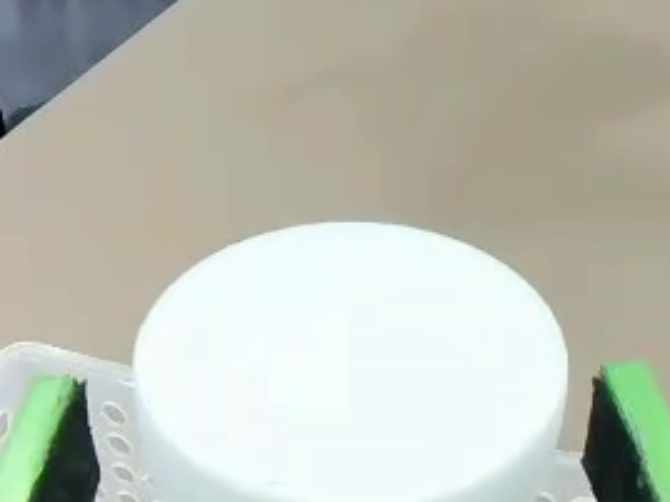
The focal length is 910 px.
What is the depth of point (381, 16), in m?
0.723
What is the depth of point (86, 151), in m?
0.517
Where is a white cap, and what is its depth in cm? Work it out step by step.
Location: (351, 385)
Edges: (138, 403), (563, 403)
Apparent size = 563 - 138 = 425 px
Actual size ≈ 5.2 cm
Distance from the camera = focal length · actual size / apparent size = 910 · 5.2 / 425 = 11.1 cm
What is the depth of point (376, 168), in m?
0.499
